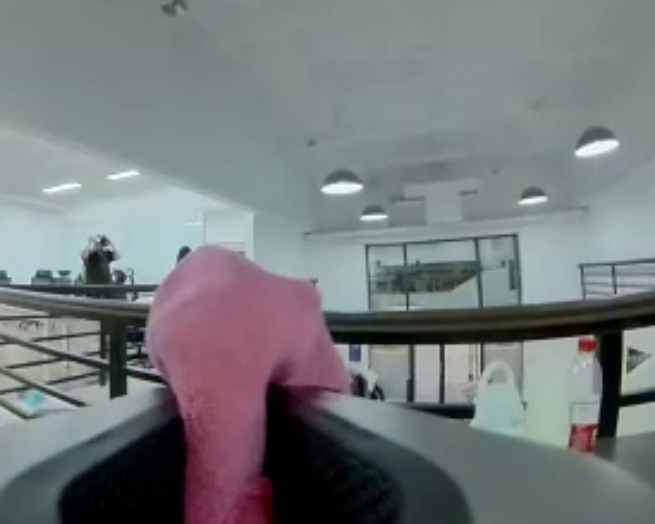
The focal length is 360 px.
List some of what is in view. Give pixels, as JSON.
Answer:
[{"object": "cloth", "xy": [230, 367]}]

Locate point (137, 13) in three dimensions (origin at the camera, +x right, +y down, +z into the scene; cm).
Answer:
(-165.3, -227.2, 251.1)

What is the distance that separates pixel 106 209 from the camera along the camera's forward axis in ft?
18.551

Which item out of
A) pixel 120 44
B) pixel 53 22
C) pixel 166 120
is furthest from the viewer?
pixel 166 120

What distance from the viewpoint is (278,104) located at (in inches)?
178.85

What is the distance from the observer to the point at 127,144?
2801 millimetres

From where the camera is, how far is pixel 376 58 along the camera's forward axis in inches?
147.00

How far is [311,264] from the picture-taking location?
6913 mm

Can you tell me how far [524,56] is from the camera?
3.732 m

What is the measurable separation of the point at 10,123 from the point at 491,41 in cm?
459.3

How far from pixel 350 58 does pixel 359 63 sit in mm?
150

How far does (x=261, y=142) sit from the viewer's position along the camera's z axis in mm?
4910

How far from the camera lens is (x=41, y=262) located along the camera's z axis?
512.1 cm

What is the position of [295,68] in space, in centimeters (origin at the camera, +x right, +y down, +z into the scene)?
(-29.9, -220.5, 378.2)

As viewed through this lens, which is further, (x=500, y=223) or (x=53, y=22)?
(x=500, y=223)

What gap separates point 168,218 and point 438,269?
15.679 ft

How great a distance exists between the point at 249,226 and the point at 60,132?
3.467 metres

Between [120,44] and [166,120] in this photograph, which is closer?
[120,44]
